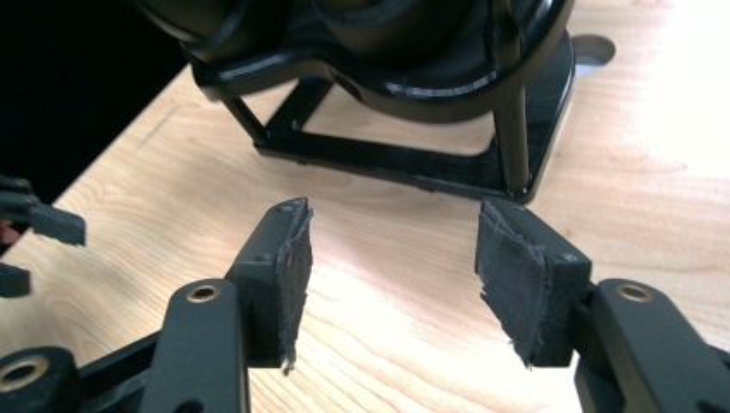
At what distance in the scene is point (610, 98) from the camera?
265 millimetres

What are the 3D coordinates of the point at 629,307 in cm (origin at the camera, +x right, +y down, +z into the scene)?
(4.5, 1.7, 6.3)

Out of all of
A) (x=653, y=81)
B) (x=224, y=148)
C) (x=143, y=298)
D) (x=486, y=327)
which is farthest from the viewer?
(x=224, y=148)

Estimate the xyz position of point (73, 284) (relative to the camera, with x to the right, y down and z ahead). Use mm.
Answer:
(-298, 81, 380)

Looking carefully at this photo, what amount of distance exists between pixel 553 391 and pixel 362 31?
198 millimetres

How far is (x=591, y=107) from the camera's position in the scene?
0.267m

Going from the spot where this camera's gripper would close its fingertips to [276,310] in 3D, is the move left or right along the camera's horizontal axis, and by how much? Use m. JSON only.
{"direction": "left", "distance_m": 0.026}

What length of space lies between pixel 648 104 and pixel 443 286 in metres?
0.187

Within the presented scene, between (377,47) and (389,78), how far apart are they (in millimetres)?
16

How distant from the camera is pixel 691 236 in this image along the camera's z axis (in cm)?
19.8

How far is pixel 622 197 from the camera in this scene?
223 mm

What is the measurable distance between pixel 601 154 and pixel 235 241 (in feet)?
0.944

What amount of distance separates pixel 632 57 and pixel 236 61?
0.956 ft

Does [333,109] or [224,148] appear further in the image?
[224,148]

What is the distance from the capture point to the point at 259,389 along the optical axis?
0.788 feet

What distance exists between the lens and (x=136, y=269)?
35.6 centimetres

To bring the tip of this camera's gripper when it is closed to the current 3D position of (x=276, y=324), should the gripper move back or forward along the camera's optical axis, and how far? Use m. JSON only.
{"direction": "back", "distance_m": 0.039}

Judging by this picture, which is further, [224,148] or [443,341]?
[224,148]

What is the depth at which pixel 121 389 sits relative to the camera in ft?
0.201

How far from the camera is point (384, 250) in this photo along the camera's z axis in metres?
0.265

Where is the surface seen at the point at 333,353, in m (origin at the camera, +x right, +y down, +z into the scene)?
(-0.019, 0.093, 0.236)

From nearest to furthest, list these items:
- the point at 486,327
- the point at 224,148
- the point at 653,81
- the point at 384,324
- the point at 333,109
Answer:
the point at 486,327 → the point at 384,324 → the point at 653,81 → the point at 333,109 → the point at 224,148

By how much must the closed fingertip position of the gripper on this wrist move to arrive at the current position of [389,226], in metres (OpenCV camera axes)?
(0.010, 0.008, 0.162)

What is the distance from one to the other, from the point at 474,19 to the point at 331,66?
0.082 metres

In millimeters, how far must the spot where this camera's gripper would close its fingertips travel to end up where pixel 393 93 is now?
98

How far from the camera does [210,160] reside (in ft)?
1.356

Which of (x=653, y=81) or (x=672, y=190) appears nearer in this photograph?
(x=672, y=190)
